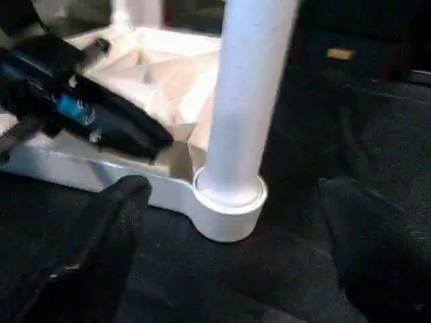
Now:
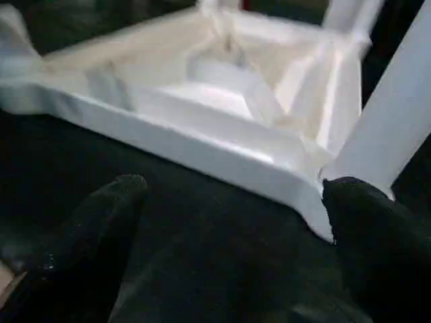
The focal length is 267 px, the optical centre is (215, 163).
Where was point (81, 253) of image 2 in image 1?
on the gripper
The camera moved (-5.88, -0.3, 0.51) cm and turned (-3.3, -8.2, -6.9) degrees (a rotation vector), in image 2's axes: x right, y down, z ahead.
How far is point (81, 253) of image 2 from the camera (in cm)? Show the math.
Match in image 1: it moves with the camera, so can't triangulate
Depth ~ 6.6 cm
